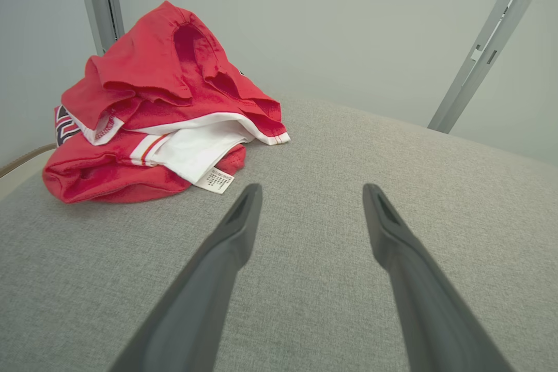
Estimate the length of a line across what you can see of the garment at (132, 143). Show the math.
Physical span ≈ 20.3 cm
Endpoints: (61, 200), (233, 65)
Span in pixels = √((233 - 61)² + (200 - 65)²) = 219 px
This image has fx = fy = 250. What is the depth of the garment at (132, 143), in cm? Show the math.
Distance = focal length · physical span / span in pixels = 250 · 20.3 / 219 = 23.2 cm
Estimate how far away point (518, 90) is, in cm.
67.5
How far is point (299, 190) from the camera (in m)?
0.266
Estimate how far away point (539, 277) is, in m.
0.240
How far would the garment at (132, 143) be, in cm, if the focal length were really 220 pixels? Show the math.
Distance = focal length · physical span / span in pixels = 220 · 20.3 / 219 = 20.4 cm
